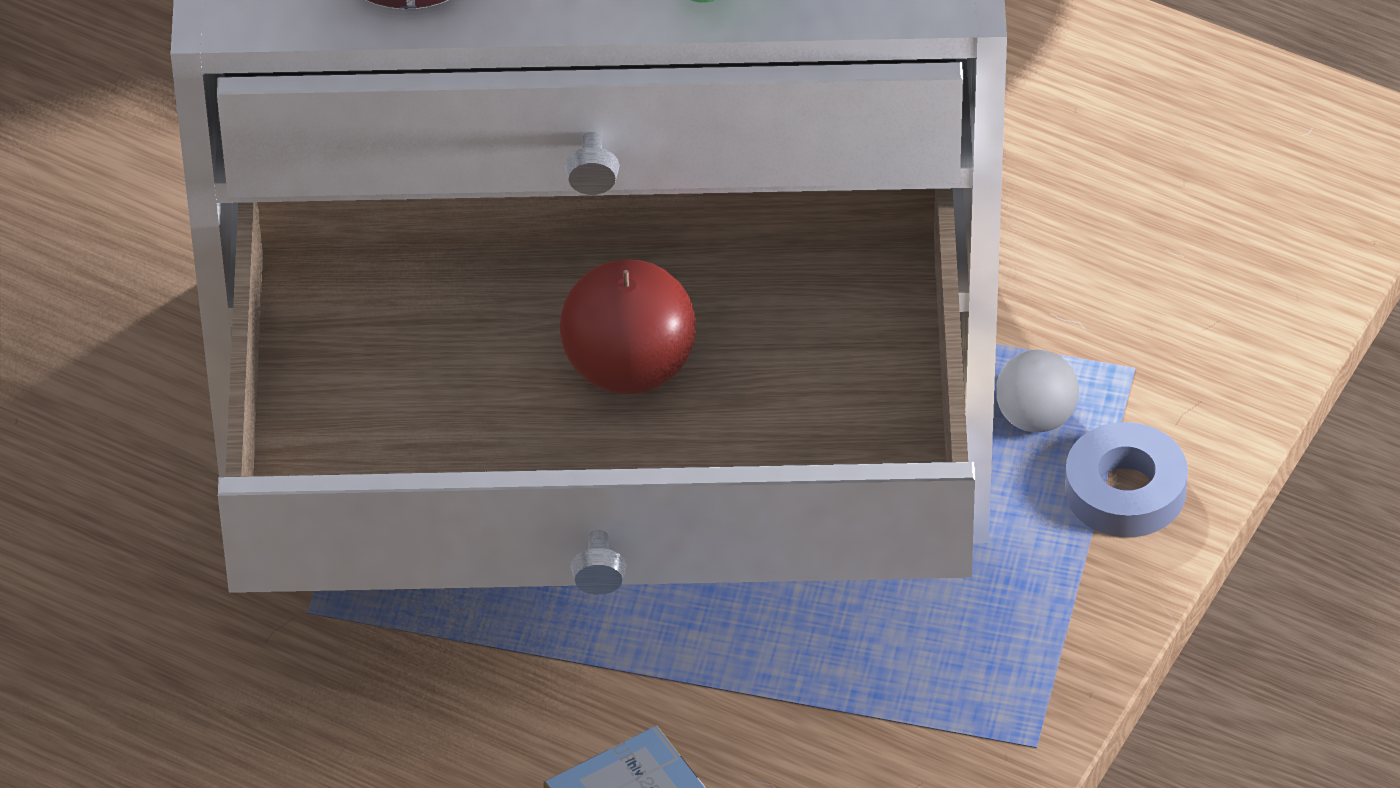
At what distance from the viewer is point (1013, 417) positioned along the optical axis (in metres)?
3.378

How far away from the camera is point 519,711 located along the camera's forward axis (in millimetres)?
3277

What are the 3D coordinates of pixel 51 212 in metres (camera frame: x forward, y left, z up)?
(3.520, 0.377, 0.106)

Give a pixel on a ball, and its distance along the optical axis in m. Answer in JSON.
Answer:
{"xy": [1037, 391], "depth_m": 3.366}

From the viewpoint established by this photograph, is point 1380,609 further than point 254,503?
Yes

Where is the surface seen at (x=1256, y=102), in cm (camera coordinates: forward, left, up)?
(356.5, -32.8, 17.2)

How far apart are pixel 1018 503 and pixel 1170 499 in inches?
3.39

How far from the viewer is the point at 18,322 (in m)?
3.465

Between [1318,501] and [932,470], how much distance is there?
1532 mm

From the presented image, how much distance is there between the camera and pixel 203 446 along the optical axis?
3403 mm

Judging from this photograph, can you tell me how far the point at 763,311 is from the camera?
318.0 centimetres

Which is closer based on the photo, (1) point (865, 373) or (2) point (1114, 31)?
(1) point (865, 373)

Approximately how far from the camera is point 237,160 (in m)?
3.087

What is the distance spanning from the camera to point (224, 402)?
324.8 cm

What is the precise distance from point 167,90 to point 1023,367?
1.848 feet

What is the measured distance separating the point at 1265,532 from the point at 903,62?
54.41 inches

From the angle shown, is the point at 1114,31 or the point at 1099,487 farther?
the point at 1114,31

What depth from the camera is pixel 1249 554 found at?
14.656 feet
